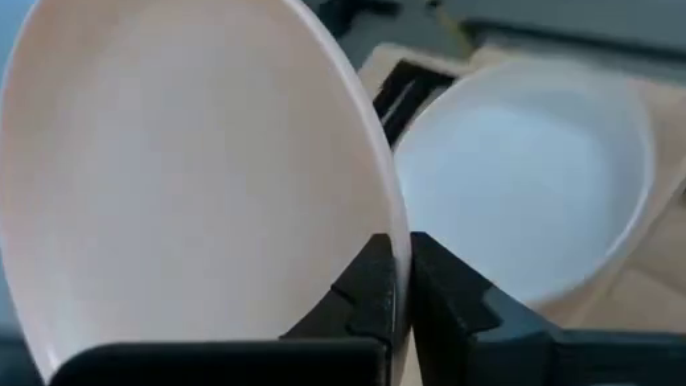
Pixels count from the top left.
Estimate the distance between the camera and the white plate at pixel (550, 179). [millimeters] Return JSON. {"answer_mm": 259}
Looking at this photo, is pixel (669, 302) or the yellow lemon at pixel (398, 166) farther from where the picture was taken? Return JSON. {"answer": null}
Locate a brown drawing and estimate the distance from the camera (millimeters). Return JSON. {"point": null, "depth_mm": null}
